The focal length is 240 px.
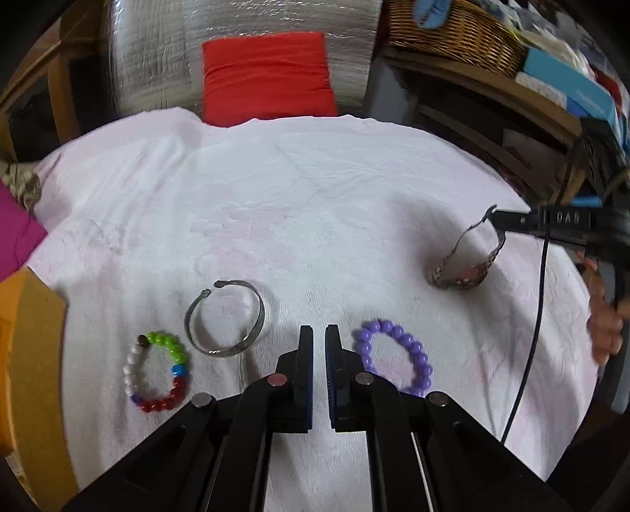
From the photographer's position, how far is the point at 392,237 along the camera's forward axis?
224 millimetres

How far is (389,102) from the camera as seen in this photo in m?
0.840

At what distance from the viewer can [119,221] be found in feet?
0.742

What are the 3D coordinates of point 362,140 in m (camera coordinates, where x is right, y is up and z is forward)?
(0.091, 0.246, 0.404)

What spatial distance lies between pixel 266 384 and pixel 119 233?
0.263 m

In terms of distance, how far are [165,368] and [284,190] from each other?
0.217 m

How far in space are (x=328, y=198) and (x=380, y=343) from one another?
16.4cm

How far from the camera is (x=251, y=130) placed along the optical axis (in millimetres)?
426

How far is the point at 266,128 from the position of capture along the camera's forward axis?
1.407ft

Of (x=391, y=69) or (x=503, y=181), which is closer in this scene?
(x=503, y=181)

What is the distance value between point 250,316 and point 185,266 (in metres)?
0.079

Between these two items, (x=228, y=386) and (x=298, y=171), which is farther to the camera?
(x=298, y=171)

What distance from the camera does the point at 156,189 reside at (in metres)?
0.269

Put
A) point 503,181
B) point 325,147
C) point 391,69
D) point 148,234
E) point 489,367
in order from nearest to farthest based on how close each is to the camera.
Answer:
point 489,367 → point 148,234 → point 325,147 → point 503,181 → point 391,69

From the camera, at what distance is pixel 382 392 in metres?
0.067

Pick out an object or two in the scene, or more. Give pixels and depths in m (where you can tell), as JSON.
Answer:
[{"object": "purple bead bracelet", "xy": [397, 360]}, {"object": "white towel", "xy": [315, 204], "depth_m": 0.245}, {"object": "silver open bangle", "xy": [225, 319]}, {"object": "multicoloured bead bracelet", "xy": [158, 371]}, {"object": "magenta cushion", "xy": [15, 237]}, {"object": "red cushion", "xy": [268, 74], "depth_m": 0.519}]

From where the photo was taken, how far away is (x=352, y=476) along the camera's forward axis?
102mm

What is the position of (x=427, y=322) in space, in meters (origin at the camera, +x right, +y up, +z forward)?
(0.088, -0.041, 0.171)
